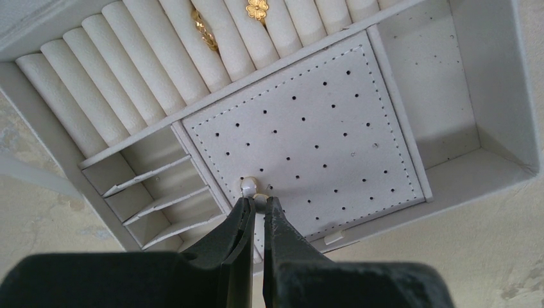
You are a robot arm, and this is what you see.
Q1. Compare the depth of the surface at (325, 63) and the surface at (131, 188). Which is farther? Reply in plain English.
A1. I think the surface at (131, 188).

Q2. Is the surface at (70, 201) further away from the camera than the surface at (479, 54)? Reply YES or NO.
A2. YES

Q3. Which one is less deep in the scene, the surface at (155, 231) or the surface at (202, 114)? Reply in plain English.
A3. It's the surface at (202, 114).

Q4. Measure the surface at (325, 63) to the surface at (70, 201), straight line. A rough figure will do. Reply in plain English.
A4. About 258 millimeters, straight-line.

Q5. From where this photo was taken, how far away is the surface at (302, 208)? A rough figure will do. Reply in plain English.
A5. Maybe 158 millimeters.

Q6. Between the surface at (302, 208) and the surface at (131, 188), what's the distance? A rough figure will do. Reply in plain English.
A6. Best guess: 112 millimeters.

